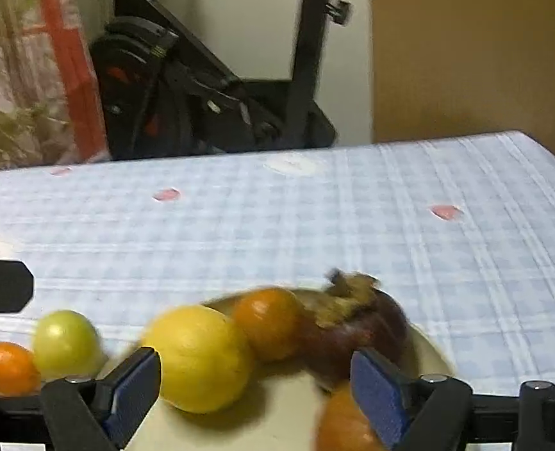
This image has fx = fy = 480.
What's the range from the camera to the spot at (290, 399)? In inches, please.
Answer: 10.0
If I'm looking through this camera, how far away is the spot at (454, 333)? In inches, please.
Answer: 11.2
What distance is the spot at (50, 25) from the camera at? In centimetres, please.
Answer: 104.5
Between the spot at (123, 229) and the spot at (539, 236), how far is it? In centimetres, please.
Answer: 36.3
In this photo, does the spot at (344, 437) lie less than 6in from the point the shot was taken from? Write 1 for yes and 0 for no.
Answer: 0
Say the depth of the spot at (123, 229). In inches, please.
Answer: 16.4
